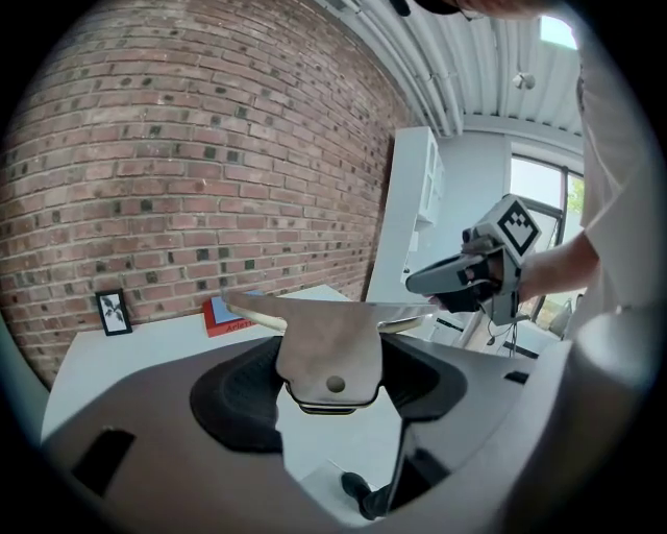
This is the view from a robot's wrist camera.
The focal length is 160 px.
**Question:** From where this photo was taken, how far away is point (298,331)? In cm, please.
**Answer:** 8.4 cm

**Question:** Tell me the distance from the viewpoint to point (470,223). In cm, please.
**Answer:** 162.4 cm

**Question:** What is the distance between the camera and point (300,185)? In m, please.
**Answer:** 0.662 m

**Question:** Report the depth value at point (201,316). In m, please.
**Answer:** 0.477 m

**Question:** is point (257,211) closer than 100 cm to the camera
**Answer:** yes

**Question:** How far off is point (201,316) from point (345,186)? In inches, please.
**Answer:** 37.3 in

